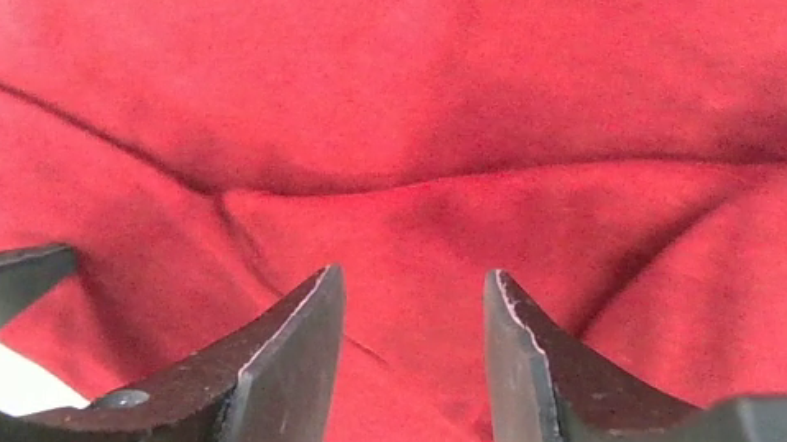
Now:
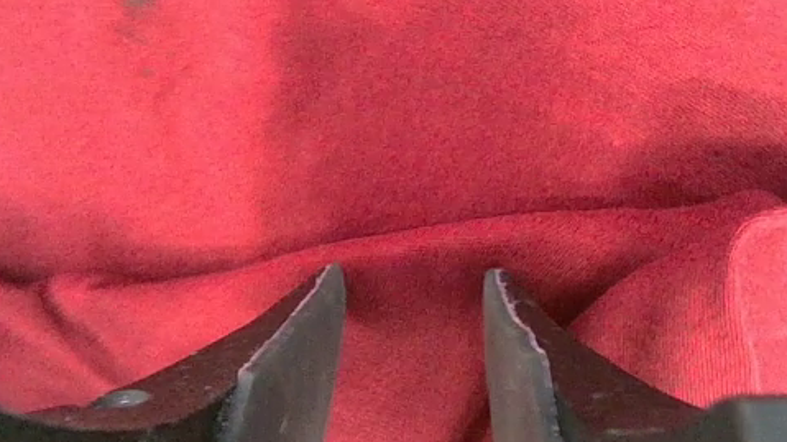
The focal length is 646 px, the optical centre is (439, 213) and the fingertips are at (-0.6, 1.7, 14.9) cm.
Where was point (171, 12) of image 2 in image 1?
out of view
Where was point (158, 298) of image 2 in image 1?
[312, 211]
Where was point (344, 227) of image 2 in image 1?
[473, 162]
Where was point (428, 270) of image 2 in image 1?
[534, 207]
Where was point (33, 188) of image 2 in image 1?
[232, 113]
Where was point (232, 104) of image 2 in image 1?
[399, 51]
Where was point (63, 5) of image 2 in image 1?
out of view
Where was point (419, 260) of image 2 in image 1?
[527, 197]
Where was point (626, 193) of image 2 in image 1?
[719, 148]
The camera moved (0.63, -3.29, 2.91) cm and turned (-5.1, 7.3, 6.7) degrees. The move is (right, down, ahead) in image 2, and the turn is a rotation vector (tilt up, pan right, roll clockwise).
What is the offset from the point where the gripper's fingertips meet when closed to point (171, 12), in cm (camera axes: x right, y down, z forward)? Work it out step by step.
Match in image 1: out of view, so can't triangulate
Depth: about 13.2 cm
Right of the camera = (x - centre x) * depth / focal length = (171 - 439) * 13.2 / 646 = -5.5 cm
Down from the camera = (y - centre y) * depth / focal length = (12 - 213) * 13.2 / 646 = -4.1 cm
Offset = (right, down, depth) - fingertips = (-5.5, -4.1, 13.2) - (-0.6, 1.7, 14.9) = (-4.9, -5.8, -1.7) cm
Is that point where the fingertips would close? no
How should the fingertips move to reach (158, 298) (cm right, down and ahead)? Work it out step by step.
Match in image 1: (312, 211)
Lens distortion: small
Without the rotation = (312, 211) rotated by (5.1, -7.3, -6.7) degrees = (221, 173)
Shift in y = 173 - 298 = -125 px
Pixels from centre = 173 - 213 = -40 px
Depth = (focal length * move down - pixels from centre * move ahead) / shift = (646 * (-3.29) - (-40) * 2.91) / (-125) = (-2125.34 - (-116.4)) / (-125) = -2008.94 / (-125) = 16.1 cm
Right of the camera = (x - centre x) * depth / focal length = (158 - 439) * 16.1 / 646 = -7.0 cm
Down from the camera = (y - centre y) * depth / focal length = (298 - 213) * 16.1 / 646 = 2.1 cm
Offset = (right, down, depth) - fingertips = (-7.0, 2.1, 16.1) - (-0.6, 1.7, 14.9) = (-6.4, 0.4, 1.2) cm
Is that point where the fingertips would close? no
